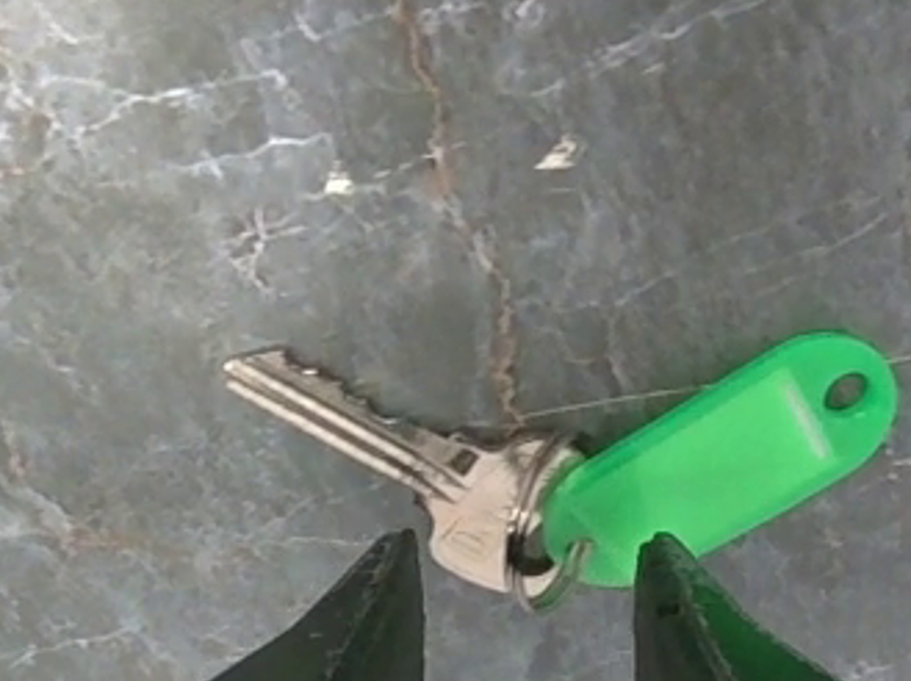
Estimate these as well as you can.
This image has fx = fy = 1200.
### I'd like the real length of the green key, please. Report lengths in inches. Digits only.
1.9

